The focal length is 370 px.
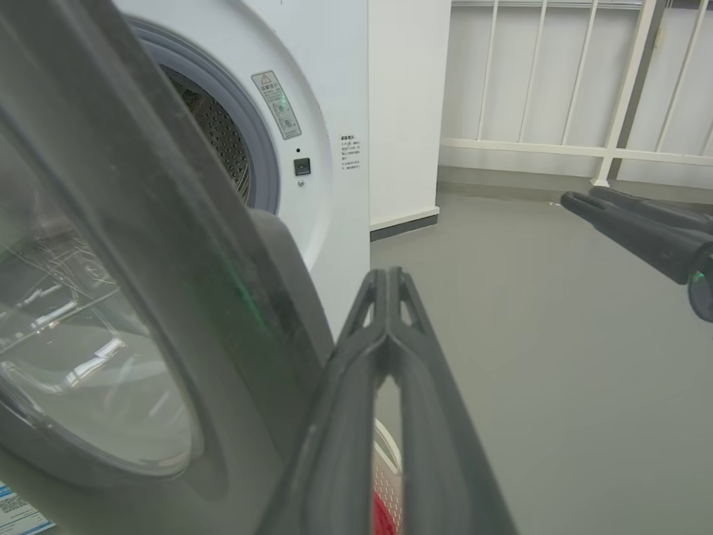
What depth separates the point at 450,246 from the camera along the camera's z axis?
4.245ft

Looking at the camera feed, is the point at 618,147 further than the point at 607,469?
Yes

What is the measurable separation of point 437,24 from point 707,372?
47.88 inches

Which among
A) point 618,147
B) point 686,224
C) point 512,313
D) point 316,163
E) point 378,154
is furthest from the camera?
point 618,147

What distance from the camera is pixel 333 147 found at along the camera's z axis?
1.611 ft

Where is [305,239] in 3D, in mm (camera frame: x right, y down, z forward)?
(-75, -41, 549)

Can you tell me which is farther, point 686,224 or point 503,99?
point 503,99

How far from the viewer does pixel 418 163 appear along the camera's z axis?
130.9 centimetres

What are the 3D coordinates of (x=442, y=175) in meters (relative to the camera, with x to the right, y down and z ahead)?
(0.449, -0.484, 1.870)

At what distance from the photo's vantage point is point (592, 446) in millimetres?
627

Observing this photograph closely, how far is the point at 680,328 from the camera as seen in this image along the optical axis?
866 mm

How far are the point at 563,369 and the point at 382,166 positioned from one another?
0.819 metres

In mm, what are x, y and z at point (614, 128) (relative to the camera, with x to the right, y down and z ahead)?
(1183, -639, 1523)

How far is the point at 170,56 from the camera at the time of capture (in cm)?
37.9

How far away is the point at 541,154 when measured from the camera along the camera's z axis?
1.753 m

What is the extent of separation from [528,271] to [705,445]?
0.632 m

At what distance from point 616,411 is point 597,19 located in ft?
5.148

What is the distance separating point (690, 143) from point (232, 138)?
1965mm

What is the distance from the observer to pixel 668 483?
0.556m

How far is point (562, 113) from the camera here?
159.6cm

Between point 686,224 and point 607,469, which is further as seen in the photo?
point 607,469

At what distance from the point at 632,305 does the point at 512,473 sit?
2.251ft

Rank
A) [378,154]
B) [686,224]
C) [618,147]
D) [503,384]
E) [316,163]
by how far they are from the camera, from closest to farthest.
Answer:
[686,224]
[316,163]
[503,384]
[378,154]
[618,147]
